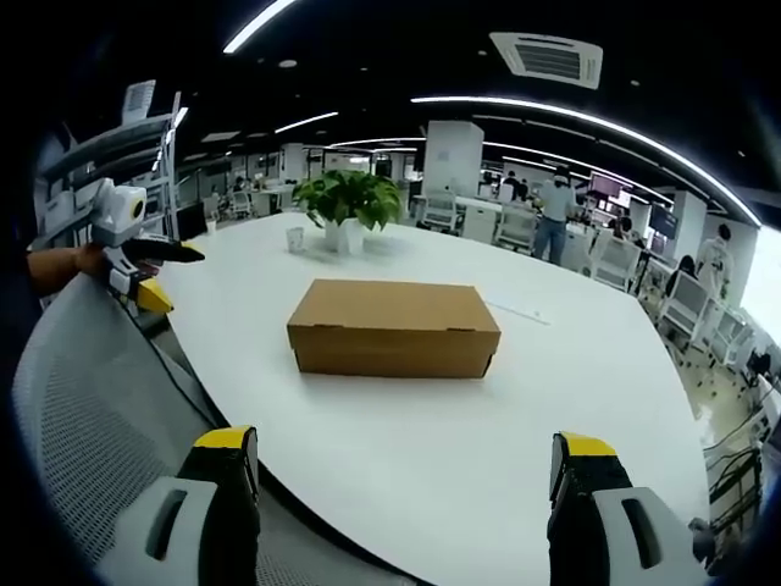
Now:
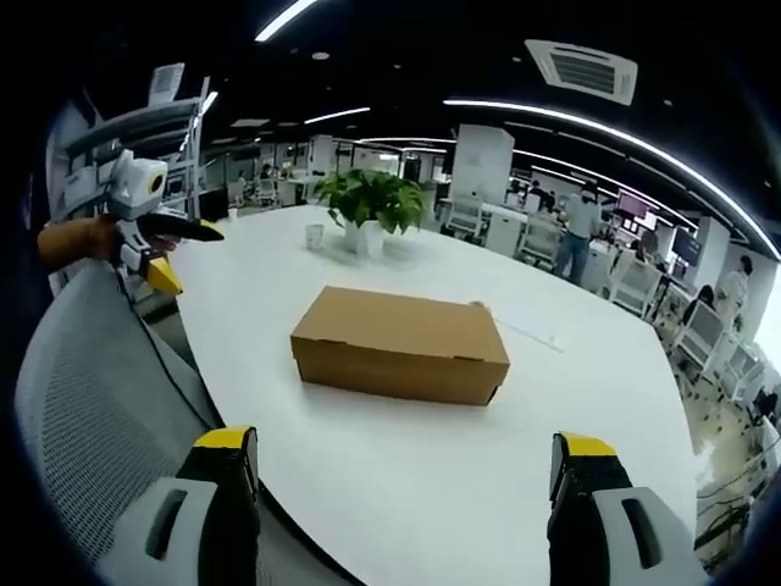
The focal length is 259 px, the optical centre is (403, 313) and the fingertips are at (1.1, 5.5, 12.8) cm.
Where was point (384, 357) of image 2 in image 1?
[378, 336]
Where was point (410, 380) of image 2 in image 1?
[405, 358]
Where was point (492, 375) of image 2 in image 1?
[485, 344]
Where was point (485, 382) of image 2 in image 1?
[479, 352]
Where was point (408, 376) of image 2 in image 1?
[403, 354]
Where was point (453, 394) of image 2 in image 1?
[448, 369]
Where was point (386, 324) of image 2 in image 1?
[377, 306]
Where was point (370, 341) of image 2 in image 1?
[364, 322]
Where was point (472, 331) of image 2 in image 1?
[461, 306]
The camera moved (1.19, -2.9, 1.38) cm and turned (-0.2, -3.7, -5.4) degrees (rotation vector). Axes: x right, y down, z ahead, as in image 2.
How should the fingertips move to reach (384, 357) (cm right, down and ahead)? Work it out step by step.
Match in image 1: (378, 336)
Lens distortion: small
With the camera's turn undone = (378, 336) rotated by (0.2, 3.7, 5.4) degrees = (393, 333)
Disparity in y = 333 − 357 = -24 px
Pixels from centre = 333 − 313 = 20 px
Depth = (focal length × move down − pixels from centre × move ahead) / disparity = (259 × (-2.9) − 20 × 1.38) / (-24) = (-751.1 − 27.6) / (-24) = -778.7 / (-24) = 32.4 cm
Right of the camera ≈ -2.5 cm
Down from the camera ≈ 5.7 cm
From the fingertips = (right, down, depth) − fingertips = (-2.5, 5.7, 32.4) − (1.1, 5.5, 12.8) = (-3.6, 0.2, 19.6) cm
Between the fingers? no
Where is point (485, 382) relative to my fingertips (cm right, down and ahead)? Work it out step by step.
Match in image 1: (479, 352)
Lens distortion: too large to triangulate
Estimated depth ≈ 33.8 cm
Right of the camera ≈ 11.4 cm
Down from the camera ≈ 9.7 cm
From the fingertips = (right, down, depth) − fingertips = (11.4, 9.7, 33.8) − (1.1, 5.5, 12.8) = (10.3, 4.2, 21.0) cm
Between the fingers? no
